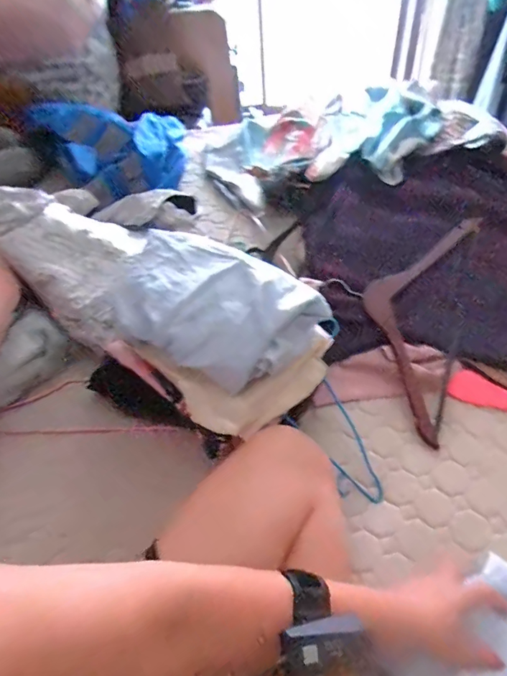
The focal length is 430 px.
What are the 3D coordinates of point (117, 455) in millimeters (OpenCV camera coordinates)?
(-215, 186, 687)

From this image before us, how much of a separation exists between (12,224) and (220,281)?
1.364 feet

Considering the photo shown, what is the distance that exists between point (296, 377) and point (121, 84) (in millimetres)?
1289

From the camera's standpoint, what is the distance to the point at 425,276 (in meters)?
0.761

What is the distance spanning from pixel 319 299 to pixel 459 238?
0.363 meters

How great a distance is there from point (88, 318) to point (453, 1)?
245.4 cm

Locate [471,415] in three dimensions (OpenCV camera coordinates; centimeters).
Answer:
(32.6, 11.6, 64.8)

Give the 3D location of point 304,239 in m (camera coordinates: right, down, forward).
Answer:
(0.105, -0.202, 0.887)

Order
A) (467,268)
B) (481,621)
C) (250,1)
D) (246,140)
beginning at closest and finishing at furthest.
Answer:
(481,621)
(467,268)
(246,140)
(250,1)

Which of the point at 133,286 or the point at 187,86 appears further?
the point at 187,86

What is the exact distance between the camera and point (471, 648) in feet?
1.448

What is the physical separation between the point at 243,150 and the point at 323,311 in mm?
832

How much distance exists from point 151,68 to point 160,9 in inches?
13.76

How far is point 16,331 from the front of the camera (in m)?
0.745

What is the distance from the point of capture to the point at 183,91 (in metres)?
1.408

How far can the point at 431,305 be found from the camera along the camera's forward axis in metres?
0.744

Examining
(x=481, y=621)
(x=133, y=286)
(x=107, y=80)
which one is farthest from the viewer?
(x=107, y=80)

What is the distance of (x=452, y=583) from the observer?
1.559 ft

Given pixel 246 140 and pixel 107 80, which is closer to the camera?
pixel 246 140

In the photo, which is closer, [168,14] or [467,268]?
[467,268]

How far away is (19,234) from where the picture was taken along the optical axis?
74.2 centimetres

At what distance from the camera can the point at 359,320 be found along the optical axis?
72.3 cm

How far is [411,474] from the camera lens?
0.608 m
